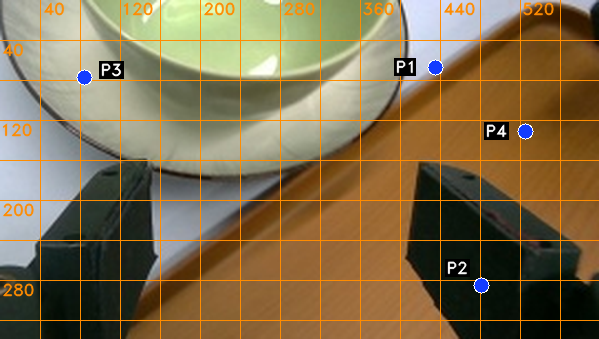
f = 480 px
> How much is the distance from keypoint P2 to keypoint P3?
around 7.2 inches
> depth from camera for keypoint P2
around 3.2 inches
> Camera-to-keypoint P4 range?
around 10.3 inches
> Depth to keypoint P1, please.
around 10.6 inches
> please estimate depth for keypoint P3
around 7.9 inches
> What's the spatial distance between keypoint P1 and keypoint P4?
around 2.2 inches
